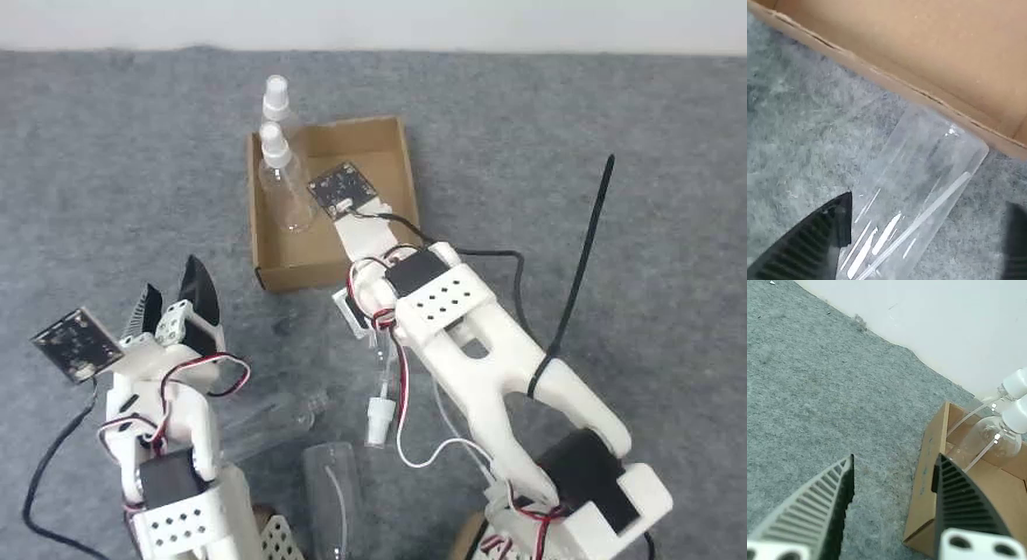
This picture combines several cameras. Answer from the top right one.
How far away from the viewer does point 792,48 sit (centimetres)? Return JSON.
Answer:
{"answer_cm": 18.7}
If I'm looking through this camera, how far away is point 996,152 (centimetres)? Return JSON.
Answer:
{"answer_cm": 18.7}
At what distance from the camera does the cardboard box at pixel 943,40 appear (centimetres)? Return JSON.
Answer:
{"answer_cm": 18.7}
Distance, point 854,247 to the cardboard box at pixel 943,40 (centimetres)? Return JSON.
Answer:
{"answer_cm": 12.5}
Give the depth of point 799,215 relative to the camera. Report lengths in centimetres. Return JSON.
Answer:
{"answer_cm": 18.6}
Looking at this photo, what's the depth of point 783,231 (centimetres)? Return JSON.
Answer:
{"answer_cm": 18.4}
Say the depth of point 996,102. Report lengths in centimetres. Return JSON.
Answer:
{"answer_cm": 18.4}
